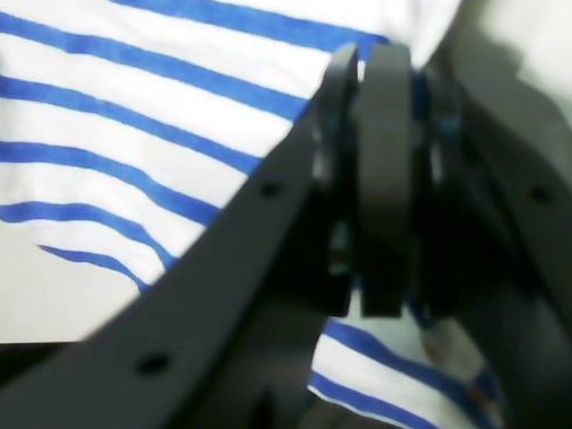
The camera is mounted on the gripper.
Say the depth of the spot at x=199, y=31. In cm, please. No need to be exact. about 15 cm
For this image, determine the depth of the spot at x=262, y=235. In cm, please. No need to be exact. about 8 cm
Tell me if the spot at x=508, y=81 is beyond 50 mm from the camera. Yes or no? yes
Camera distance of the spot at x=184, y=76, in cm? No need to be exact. about 16 cm
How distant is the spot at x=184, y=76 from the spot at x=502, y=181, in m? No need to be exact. about 0.10 m
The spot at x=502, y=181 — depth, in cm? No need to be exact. about 8 cm
